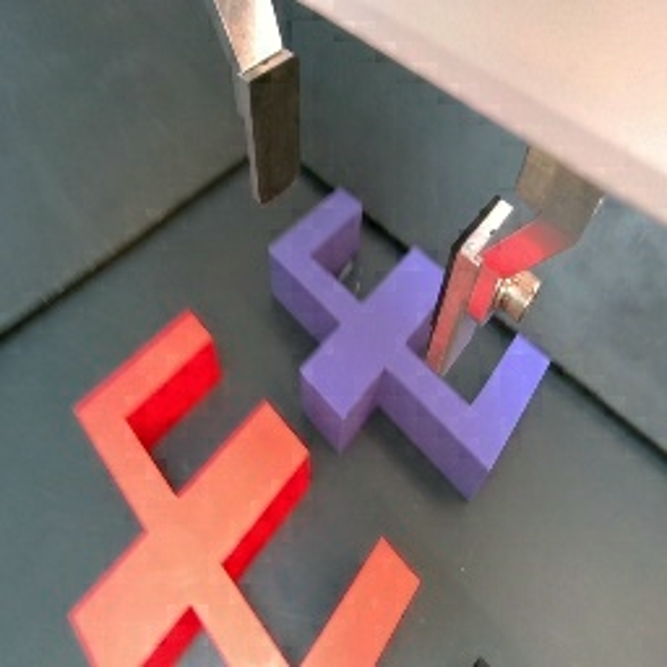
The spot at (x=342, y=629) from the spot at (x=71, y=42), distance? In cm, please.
29.6 cm

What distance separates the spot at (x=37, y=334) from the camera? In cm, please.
25.2 cm

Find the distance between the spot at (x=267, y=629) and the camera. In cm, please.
18.2 cm

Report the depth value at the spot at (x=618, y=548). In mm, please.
205 mm

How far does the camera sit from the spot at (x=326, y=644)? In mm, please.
153 mm

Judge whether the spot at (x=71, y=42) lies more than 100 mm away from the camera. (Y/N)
Y

